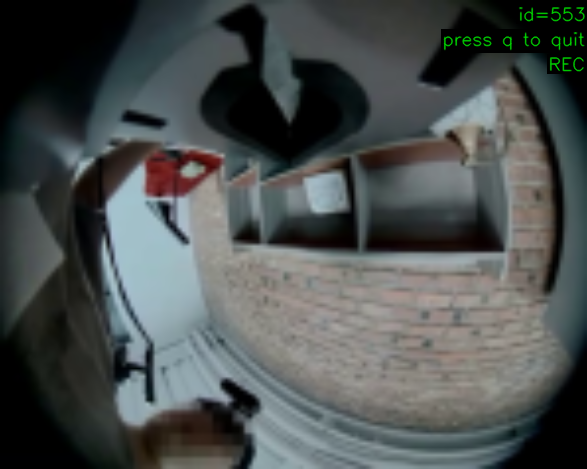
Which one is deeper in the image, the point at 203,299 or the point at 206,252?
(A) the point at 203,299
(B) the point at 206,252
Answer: (A)
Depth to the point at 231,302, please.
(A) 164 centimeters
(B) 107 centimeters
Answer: (B)
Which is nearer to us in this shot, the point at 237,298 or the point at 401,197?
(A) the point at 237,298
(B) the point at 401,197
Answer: (B)
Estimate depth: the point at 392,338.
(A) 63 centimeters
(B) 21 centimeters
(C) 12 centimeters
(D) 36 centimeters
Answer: (D)
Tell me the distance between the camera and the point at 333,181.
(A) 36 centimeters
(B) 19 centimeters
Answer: (A)
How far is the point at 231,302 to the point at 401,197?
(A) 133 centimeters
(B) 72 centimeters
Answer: (A)
